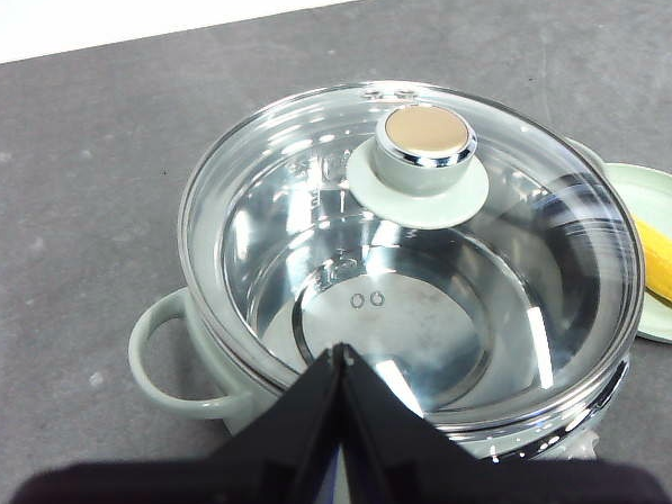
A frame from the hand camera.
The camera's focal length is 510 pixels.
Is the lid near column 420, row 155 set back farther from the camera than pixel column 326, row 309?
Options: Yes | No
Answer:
No
